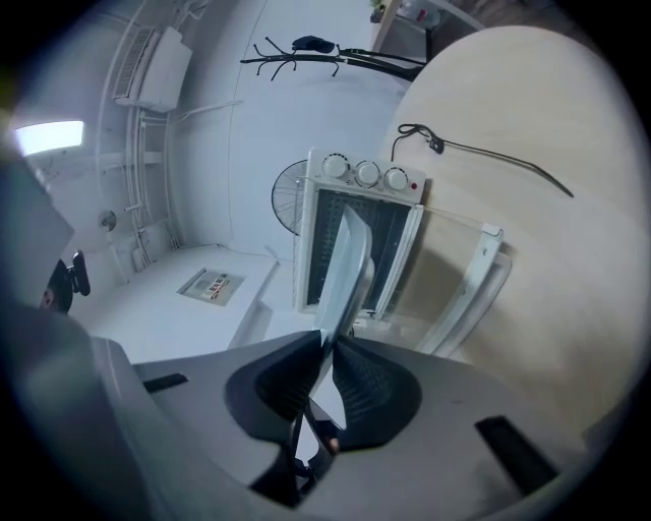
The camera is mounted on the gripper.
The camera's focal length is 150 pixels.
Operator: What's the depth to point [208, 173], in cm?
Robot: 140.4
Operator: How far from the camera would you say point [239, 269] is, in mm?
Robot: 1543
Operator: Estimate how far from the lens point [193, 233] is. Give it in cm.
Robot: 172.2
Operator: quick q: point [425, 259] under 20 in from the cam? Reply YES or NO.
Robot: YES.
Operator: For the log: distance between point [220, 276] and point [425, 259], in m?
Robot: 1.772
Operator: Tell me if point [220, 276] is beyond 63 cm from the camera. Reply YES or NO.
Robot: YES.
